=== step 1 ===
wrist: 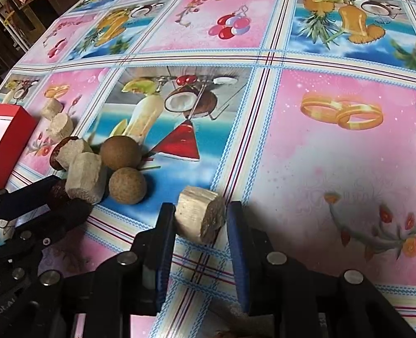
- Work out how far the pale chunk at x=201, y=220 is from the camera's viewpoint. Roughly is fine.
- about 0.11 m
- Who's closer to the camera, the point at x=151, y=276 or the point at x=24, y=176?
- the point at x=151, y=276
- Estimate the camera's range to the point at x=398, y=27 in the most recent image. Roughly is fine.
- about 0.16 m
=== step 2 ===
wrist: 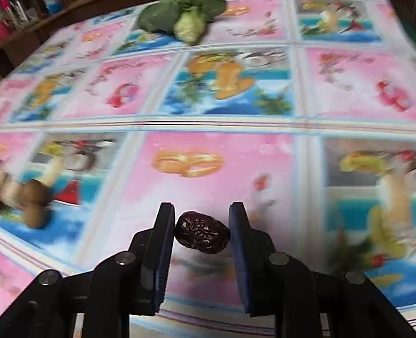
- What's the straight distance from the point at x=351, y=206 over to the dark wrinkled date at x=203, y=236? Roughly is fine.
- about 0.10 m
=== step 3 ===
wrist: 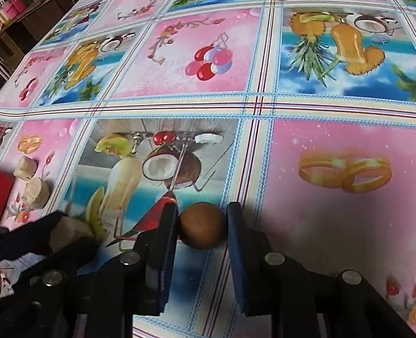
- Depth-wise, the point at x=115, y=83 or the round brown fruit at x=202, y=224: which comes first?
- the round brown fruit at x=202, y=224
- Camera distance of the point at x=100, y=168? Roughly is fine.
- about 0.18 m
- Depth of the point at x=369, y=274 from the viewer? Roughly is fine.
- about 0.10 m
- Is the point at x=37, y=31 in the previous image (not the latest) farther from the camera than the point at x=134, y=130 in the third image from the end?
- yes
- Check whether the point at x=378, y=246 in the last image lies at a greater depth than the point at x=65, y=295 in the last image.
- yes
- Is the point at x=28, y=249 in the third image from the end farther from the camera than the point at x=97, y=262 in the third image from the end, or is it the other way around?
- the point at x=97, y=262 in the third image from the end
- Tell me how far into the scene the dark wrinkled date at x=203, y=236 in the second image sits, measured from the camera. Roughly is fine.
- about 0.11 m
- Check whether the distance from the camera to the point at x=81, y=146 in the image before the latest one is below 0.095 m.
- no
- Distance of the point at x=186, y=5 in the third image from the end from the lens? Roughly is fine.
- about 0.26 m
